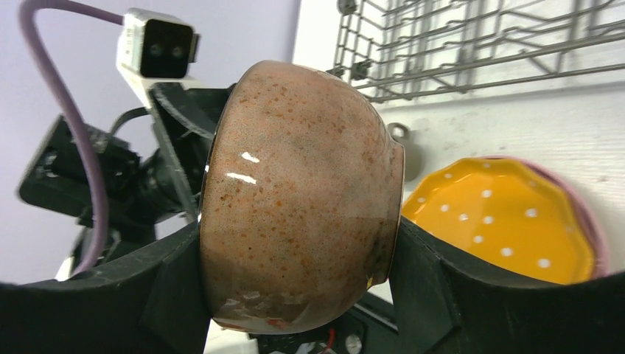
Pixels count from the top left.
Depth to point x=557, y=101, please. Reply in plain English.
About 32 cm from the camera.

Is point x=598, y=144 nearer the camera than point x=179, y=296, or is it the reverse? Reply in plain English.
Looks like point x=179, y=296.

What's the range from the camera to point x=250, y=318? Reply in plain English.
Maybe 11 cm.

What depth does the camera see point x=70, y=210 at? Reply in plain English.
About 26 cm.

Not the pixel distance, the real one: how far is point x=602, y=73 from point x=250, y=318? Reply in plain English.
About 37 cm apart.

Give me the range from the camera to point x=196, y=265. Reply in plain English.
Approximately 11 cm.

